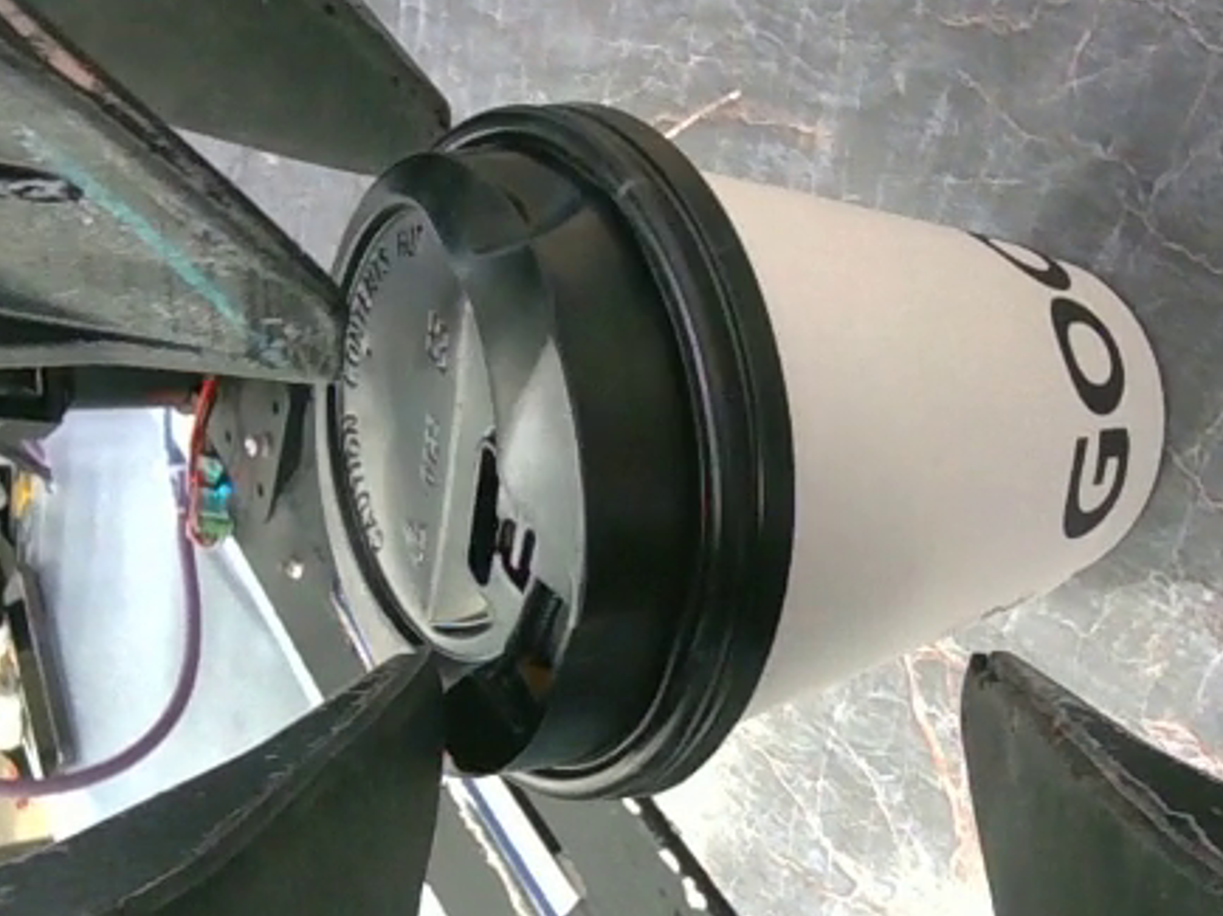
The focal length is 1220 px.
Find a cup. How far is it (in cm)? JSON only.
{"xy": [742, 424], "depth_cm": 12.6}
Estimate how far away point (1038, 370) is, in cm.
17.2
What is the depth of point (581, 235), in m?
0.127
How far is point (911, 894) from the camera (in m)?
0.261
